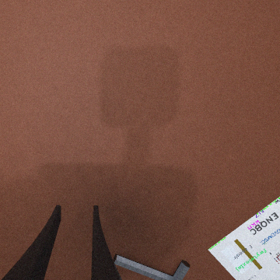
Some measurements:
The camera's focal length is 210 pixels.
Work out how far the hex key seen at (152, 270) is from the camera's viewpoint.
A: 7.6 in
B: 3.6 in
A
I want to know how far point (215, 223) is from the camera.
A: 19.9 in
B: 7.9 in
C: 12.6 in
B
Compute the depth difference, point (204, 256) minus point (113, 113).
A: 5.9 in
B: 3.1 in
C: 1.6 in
C
